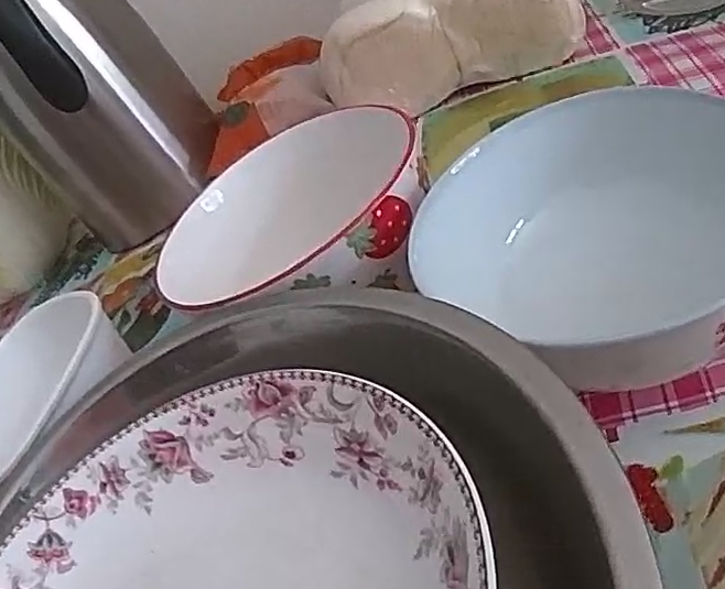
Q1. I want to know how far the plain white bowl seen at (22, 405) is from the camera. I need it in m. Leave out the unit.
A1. 0.320

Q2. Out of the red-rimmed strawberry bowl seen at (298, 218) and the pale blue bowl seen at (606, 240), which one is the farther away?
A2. red-rimmed strawberry bowl

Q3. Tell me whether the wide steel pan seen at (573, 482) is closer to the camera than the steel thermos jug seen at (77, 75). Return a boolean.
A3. True

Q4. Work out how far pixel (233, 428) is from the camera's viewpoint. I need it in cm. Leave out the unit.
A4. 19.1

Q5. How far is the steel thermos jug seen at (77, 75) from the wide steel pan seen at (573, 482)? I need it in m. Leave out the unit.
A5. 0.361

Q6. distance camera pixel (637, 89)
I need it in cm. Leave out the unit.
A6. 20.5

